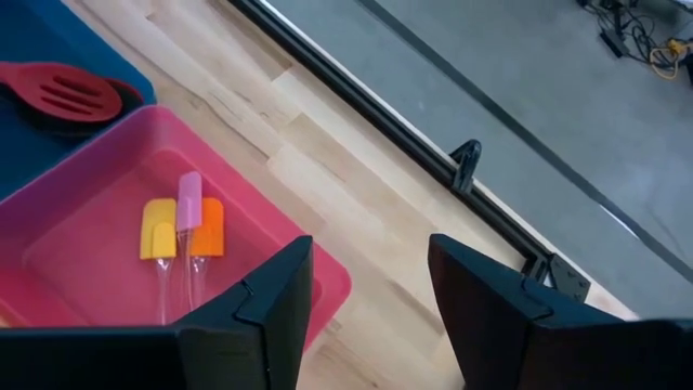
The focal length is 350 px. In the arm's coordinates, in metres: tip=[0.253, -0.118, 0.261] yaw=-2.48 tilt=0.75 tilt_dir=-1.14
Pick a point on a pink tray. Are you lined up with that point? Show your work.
Pink tray: at (78, 282)
Where the gripper would land if it went straight down: (298, 303)
Offset right in the picture ≈ -0.200 m
Offset up in the picture ≈ 0.013 m
Picture right, in the arm's axes = (cos(yaw), sin(yaw)) = (cos(-2.48), sin(-2.48)) = (-0.789, -0.614)
Picture up, in the arm's axes = (-sin(yaw), cos(yaw)) = (0.614, -0.789)
Move = offset right · picture right + offset up · picture up = -0.200 · (-0.789, -0.614) + 0.013 · (0.614, -0.789) = (0.166, 0.113) m
Goal = tip + move = (0.253, -0.118) + (0.166, 0.113) = (0.419, -0.005) m
Length of the move = √(0.166² + 0.113²) = 0.201 m
Lined up (within 0.02 m)? 0.201 ≥ 0.02, so no
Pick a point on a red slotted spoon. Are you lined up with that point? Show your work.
Red slotted spoon: at (59, 88)
Where the gripper would land if it went straight down: (298, 303)
Offset right in the picture ≈ -0.242 m
Offset up in the picture ≈ 0.187 m
Picture right, in the arm's axes = (cos(yaw), sin(yaw)) = (cos(-2.48), sin(-2.48)) = (-0.789, -0.614)
Picture up, in the arm's axes = (-sin(yaw), cos(yaw)) = (0.614, -0.789)
Move = offset right · picture right + offset up · picture up = -0.242 · (-0.789, -0.614) + 0.187 · (0.614, -0.789) = (0.306, 0.001) m
Goal = tip + move = (0.253, -0.118) + (0.306, 0.001) = (0.559, -0.117) m
Length of the move = √(0.306² + 0.001²) = 0.306 m
Lined up (within 0.02 m)? 0.306 ≥ 0.02, so no
